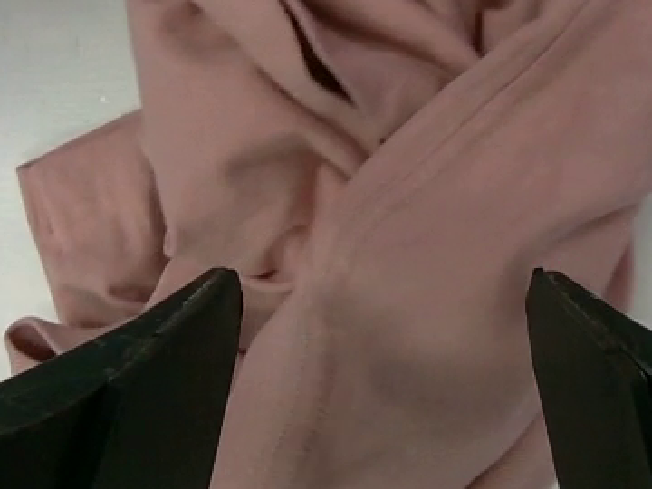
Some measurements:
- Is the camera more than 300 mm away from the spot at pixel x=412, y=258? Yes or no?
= No.
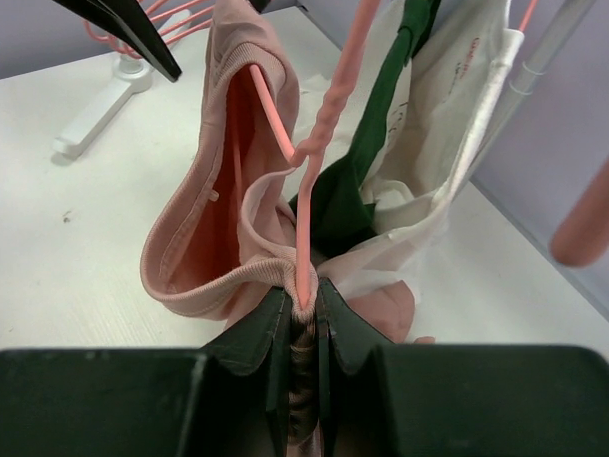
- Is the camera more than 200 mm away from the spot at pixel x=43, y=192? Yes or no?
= Yes.
